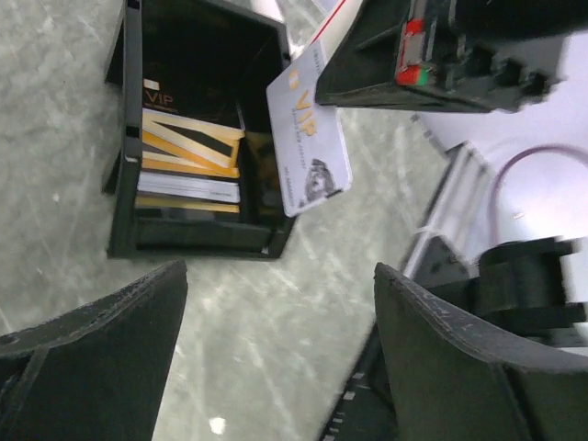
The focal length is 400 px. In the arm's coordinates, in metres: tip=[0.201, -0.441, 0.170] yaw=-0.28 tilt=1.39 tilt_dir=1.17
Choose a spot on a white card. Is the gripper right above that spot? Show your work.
White card: pixel (311, 153)
Spot straight below the gripper: (159, 333)
Offset right in the image ≈ 0.029 m
Offset up in the image ≈ 0.076 m
Image right, in the arm's axes = (cos(yaw), sin(yaw)) = (cos(-0.28), sin(-0.28)) = (0.961, -0.276)
Image up, in the arm's axes = (-sin(yaw), cos(yaw)) = (0.276, 0.961)
Move = offset right × image right + offset up × image up = 0.029 × (0.961, -0.276) + 0.076 × (0.276, 0.961) = (0.049, 0.065) m
New position = tip + move = (0.201, -0.441) + (0.049, 0.065) = (0.250, -0.376) m
Length of the move = √(0.049² + 0.065²) = 0.081 m
Lined up (within 0.02 m)? 0.081 ≥ 0.02, so no
